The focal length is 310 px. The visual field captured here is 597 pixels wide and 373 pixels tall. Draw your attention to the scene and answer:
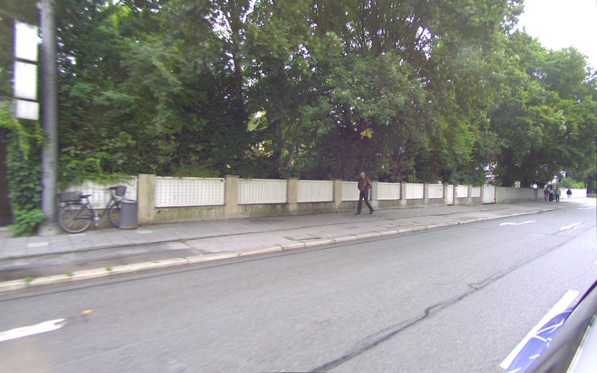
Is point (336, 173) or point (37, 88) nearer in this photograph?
point (37, 88)

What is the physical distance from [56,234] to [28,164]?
5.56 feet

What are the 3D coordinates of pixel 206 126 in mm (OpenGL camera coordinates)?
(-2865, 1751, -10034)

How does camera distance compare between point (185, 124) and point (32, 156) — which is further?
point (185, 124)

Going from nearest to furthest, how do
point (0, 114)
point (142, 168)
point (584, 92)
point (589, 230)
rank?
point (0, 114) < point (142, 168) < point (589, 230) < point (584, 92)

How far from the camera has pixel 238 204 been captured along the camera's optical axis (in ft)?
36.3

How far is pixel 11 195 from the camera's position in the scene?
23.1ft

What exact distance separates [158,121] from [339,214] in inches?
319

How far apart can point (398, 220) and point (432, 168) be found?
402 inches

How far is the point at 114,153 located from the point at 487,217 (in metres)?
16.9

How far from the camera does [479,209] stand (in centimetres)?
1983

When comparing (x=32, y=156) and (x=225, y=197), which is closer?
(x=32, y=156)

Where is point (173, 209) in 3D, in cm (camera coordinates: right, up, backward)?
(-377, -79, -958)

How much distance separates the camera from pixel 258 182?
11.8m

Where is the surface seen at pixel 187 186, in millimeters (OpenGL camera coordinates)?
(-3491, -122, -10019)

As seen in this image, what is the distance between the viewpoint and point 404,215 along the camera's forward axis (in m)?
14.0

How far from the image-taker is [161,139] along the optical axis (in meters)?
9.22

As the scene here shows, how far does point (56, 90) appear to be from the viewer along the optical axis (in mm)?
7339

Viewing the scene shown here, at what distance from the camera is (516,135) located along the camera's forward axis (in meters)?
24.2

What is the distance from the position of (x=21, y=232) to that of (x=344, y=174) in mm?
12618

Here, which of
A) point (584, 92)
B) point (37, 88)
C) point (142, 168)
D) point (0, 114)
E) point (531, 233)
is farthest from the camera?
point (584, 92)

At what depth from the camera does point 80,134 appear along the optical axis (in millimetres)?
7984

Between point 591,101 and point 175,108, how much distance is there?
1340 inches
